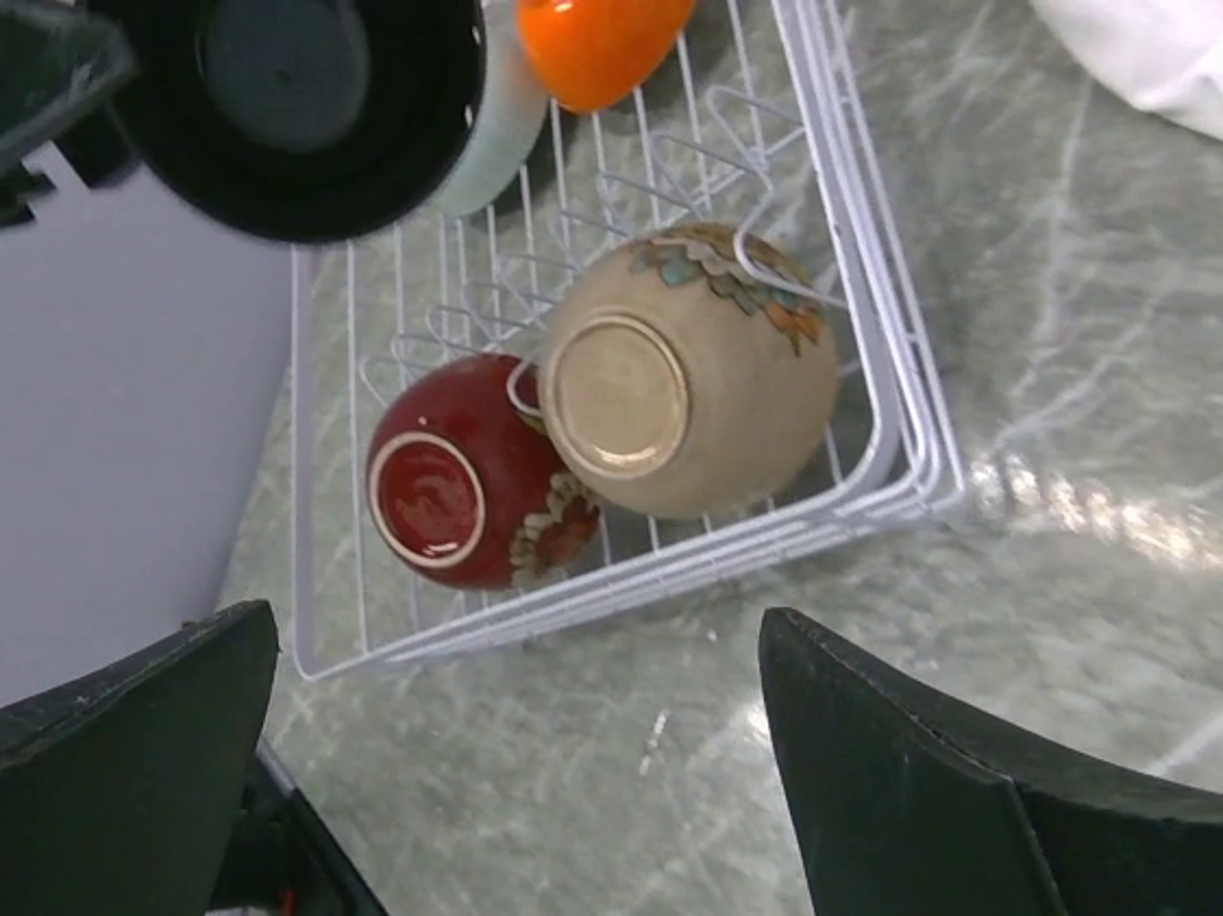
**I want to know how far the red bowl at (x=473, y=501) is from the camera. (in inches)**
14.1 in

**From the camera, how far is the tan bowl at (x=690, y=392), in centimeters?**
28.0 cm

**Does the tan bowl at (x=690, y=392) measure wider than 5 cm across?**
yes

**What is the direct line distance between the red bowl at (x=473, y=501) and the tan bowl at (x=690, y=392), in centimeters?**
11.5 cm

